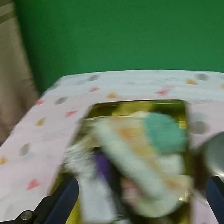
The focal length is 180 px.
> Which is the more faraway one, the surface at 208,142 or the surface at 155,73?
the surface at 155,73
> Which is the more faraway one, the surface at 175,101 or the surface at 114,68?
the surface at 114,68
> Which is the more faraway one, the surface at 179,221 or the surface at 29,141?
the surface at 29,141
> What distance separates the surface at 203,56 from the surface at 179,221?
about 41.1 cm
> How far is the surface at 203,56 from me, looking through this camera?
about 40.6 cm
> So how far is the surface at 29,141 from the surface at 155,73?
about 36.4 cm
